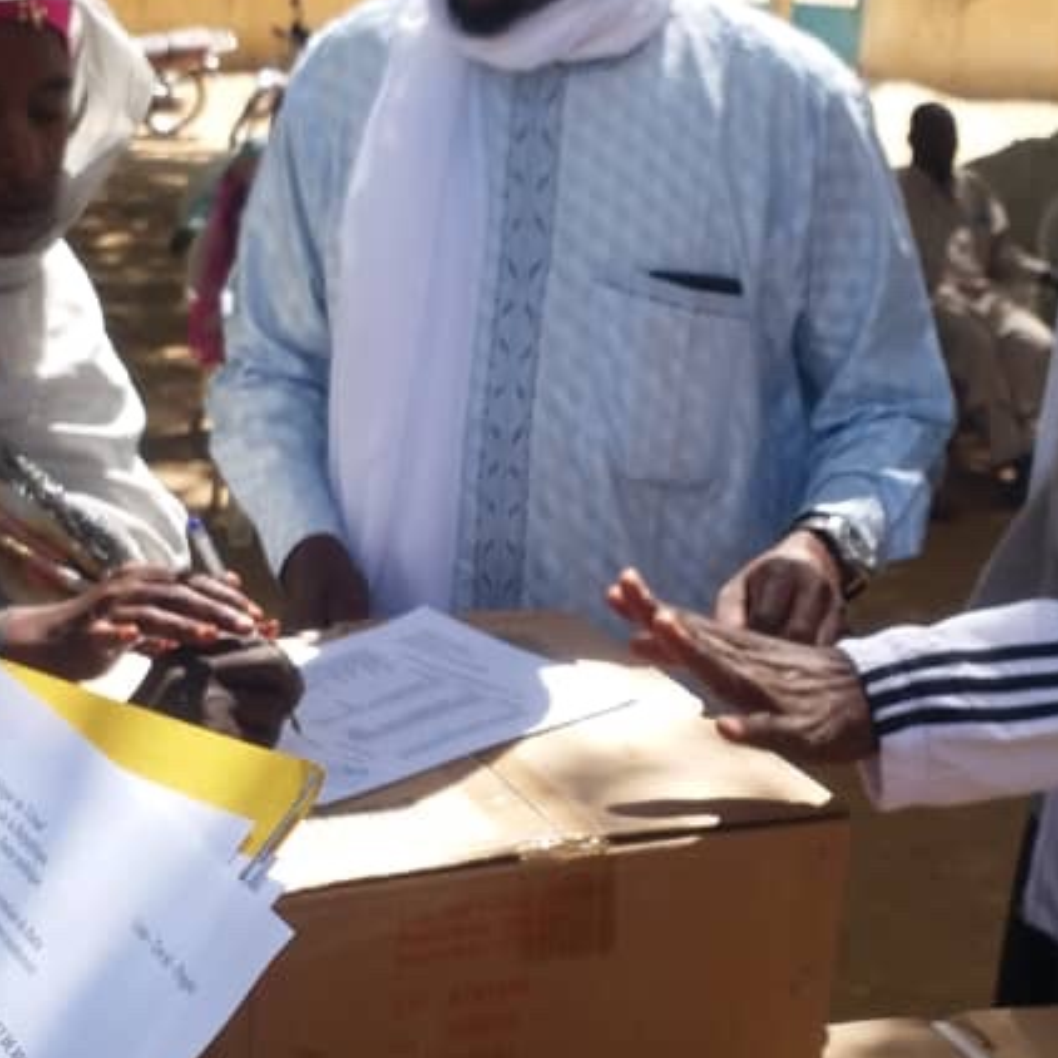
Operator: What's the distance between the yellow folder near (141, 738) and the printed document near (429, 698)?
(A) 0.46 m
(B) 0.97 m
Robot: A
